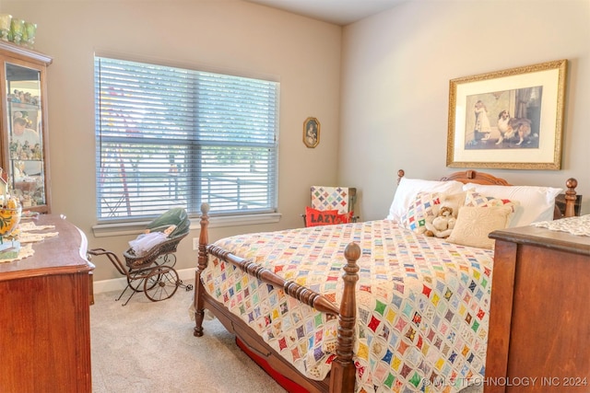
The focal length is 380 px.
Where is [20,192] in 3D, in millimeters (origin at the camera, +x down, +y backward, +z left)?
(-26, -2732, 1950)

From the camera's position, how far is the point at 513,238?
3.17 ft

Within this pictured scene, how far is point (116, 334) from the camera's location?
270cm

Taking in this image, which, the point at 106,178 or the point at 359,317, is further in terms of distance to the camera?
the point at 106,178

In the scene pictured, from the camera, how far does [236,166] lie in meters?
4.18

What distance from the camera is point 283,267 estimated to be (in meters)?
2.05

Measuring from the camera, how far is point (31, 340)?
1.21 meters

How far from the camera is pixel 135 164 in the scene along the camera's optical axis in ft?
11.8

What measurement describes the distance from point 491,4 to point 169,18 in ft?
9.29

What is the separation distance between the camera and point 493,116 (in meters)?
3.20

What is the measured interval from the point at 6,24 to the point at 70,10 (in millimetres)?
755

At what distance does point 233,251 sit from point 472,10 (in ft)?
9.42

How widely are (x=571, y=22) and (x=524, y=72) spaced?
41 centimetres

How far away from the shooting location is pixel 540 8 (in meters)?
2.87

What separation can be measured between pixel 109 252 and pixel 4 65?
151cm

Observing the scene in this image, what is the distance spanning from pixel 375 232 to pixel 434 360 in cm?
129

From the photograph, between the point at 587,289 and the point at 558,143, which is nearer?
the point at 587,289

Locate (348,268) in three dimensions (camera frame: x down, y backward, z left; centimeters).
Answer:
(29, -155, -22)

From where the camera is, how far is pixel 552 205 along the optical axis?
2592 mm

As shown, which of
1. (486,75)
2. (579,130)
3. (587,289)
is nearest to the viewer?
(587,289)

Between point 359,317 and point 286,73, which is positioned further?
point 286,73

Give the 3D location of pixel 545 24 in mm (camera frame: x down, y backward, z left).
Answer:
(-1281, -2855, -1860)

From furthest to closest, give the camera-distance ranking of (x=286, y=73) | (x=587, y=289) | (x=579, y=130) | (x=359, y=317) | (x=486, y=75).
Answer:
1. (x=286, y=73)
2. (x=486, y=75)
3. (x=579, y=130)
4. (x=359, y=317)
5. (x=587, y=289)
